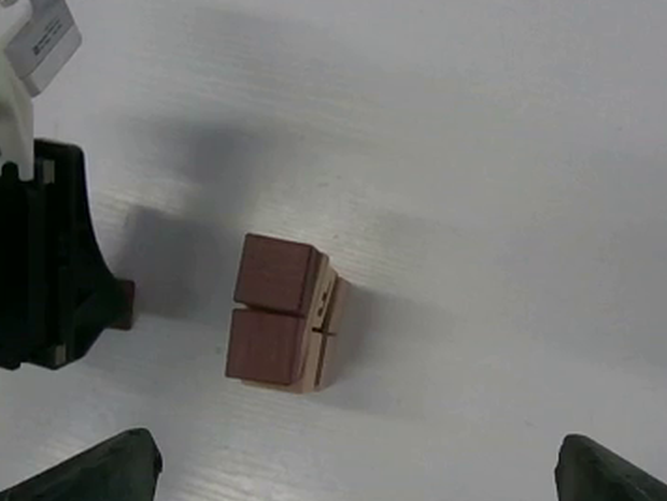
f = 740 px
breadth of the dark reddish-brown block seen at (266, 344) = 1.3 inches
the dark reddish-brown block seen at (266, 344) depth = 12.3 inches
